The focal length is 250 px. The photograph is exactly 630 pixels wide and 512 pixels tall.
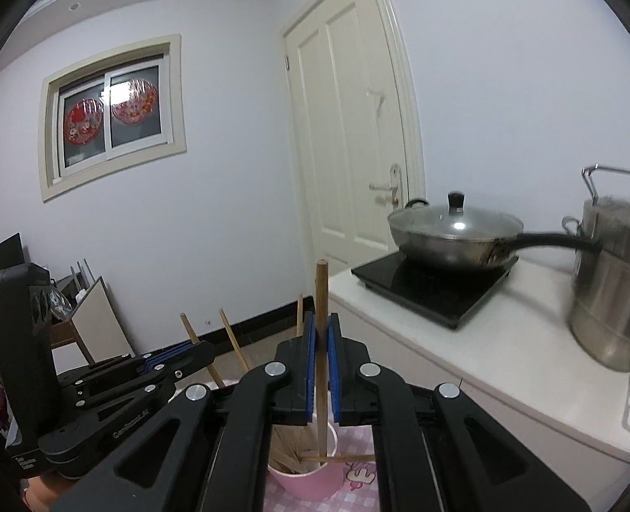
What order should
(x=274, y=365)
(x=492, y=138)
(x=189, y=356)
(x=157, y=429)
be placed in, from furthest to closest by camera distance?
(x=492, y=138), (x=189, y=356), (x=274, y=365), (x=157, y=429)

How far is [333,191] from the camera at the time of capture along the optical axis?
133.1 centimetres

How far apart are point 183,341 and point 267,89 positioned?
1769 mm

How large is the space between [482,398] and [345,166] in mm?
1120

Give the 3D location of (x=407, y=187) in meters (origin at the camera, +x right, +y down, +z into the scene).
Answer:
(0.344, -0.254, 0.883)

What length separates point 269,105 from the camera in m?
1.43

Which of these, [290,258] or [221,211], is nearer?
[221,211]

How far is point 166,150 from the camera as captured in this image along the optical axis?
121.1 cm

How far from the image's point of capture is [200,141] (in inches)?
51.03

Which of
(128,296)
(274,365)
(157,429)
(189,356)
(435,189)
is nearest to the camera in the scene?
(157,429)

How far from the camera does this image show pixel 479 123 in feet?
1.82

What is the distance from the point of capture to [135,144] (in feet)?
3.80

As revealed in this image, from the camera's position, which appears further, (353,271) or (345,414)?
(353,271)

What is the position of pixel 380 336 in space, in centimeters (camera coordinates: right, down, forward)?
(12.2, 14.9, 44.8)

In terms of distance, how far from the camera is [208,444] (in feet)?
0.18

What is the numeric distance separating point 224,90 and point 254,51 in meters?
0.37

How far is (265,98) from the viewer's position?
4.603 feet

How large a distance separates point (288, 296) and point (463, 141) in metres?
1.51

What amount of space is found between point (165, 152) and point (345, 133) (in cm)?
101.8

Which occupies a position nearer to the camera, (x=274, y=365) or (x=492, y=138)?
(x=274, y=365)

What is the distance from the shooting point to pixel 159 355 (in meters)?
0.15

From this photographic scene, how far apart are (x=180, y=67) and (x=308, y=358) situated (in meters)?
1.76

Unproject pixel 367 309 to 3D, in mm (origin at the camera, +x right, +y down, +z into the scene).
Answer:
(103, 104, 483)
